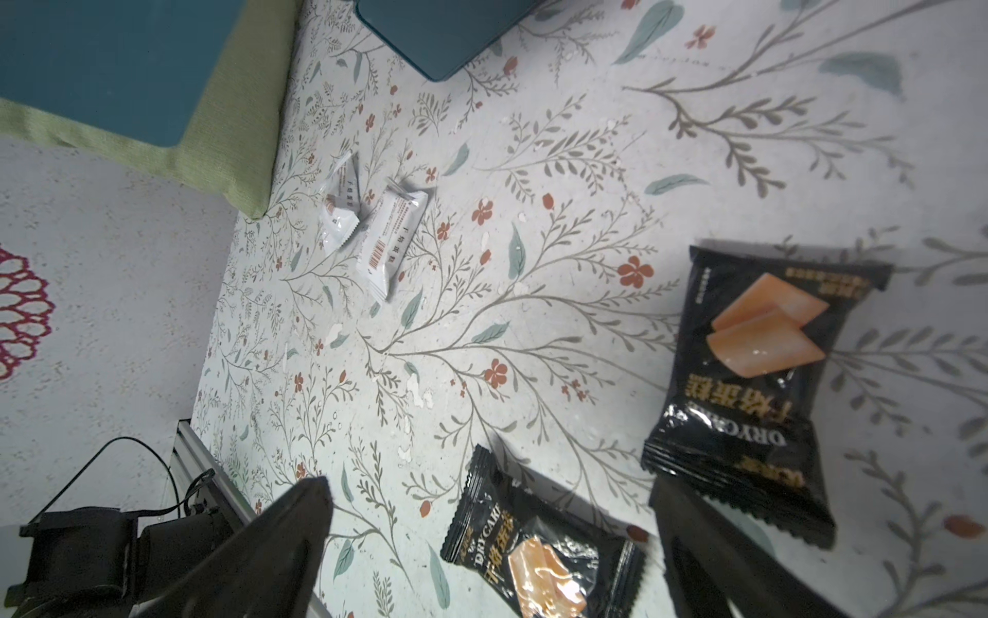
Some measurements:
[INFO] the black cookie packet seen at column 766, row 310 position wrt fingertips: right: 9.0 cm, up: 3.5 cm, forward: 3.8 cm
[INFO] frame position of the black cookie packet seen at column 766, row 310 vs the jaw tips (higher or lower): higher
